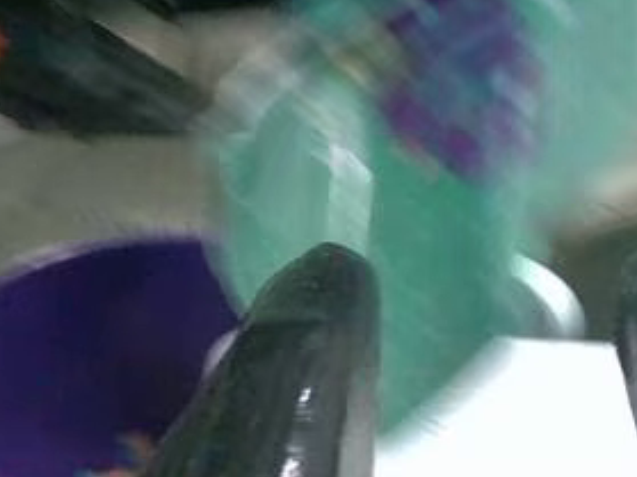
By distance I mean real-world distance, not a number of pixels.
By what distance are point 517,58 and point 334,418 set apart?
0.065 meters

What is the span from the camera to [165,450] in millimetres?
67

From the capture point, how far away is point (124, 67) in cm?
12.5

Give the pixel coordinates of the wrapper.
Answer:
[441,183]

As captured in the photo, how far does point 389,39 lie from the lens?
0.118 metres

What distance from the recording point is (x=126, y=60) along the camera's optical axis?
12.5cm

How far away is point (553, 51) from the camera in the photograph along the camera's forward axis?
0.118 metres

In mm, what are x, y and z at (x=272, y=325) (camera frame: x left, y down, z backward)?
(4, 7, -79)

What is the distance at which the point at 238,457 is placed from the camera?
0.209ft

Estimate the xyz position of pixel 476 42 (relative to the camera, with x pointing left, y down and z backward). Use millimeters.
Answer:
(-20, -25, -116)

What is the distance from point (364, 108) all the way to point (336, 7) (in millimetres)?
14

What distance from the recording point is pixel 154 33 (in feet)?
0.410

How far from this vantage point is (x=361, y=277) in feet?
0.324
